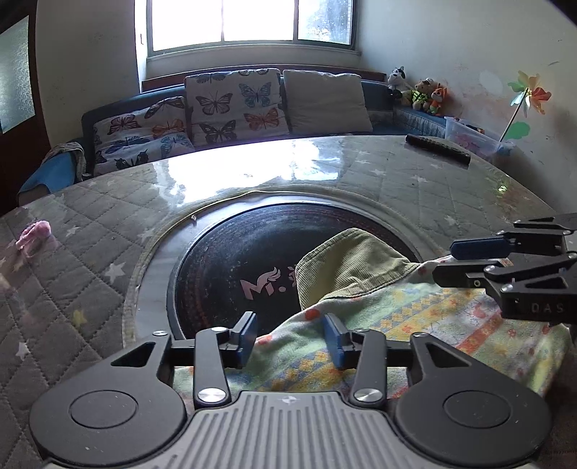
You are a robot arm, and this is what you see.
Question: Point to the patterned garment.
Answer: x=415, y=325

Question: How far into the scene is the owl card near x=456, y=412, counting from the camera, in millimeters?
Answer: I can't find the owl card in this picture.

